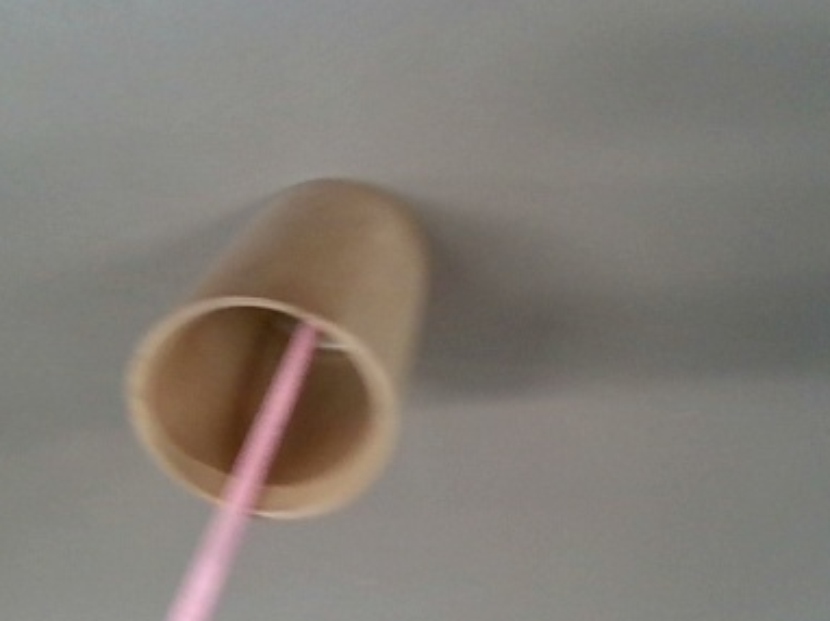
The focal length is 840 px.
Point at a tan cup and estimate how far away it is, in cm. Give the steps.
Position in the image: (331, 257)
Opposite edges: (212, 271), (394, 438)
Apparent size = sqrt((394 - 212)^2 + (438 - 271)^2) = 247 px
Actual size: about 8.5 cm
Distance from the camera = focal length * actual size / apparent size = 840 * 8.5 / 247 = 28.9 cm
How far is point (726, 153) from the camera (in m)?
0.326
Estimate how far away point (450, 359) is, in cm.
39.0
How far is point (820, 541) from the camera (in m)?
0.409
